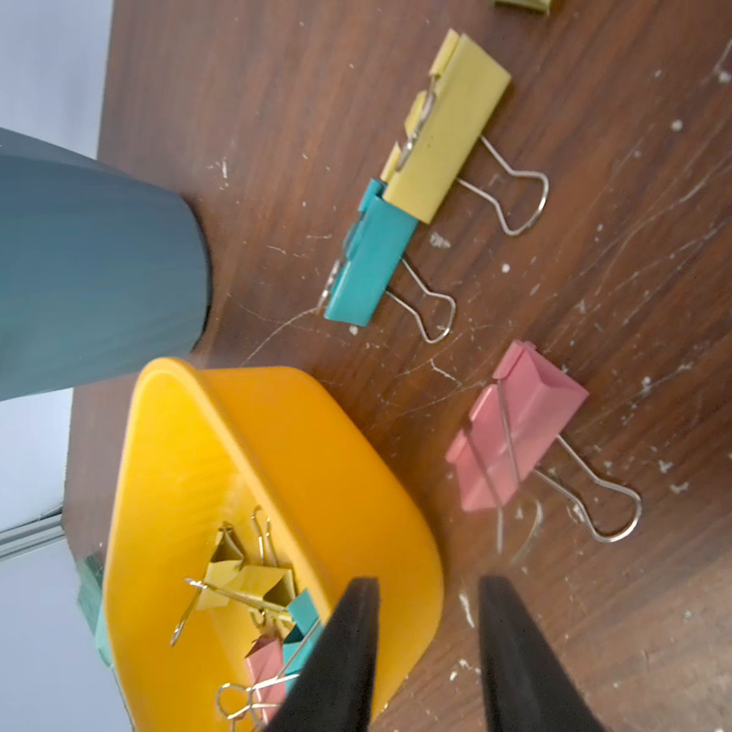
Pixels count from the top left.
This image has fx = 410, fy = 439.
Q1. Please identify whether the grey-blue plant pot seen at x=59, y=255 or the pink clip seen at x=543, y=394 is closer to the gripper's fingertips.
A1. the pink clip

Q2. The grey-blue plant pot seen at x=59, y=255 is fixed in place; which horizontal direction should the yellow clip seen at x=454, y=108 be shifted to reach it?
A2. left

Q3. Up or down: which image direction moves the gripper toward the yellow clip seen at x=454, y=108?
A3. up

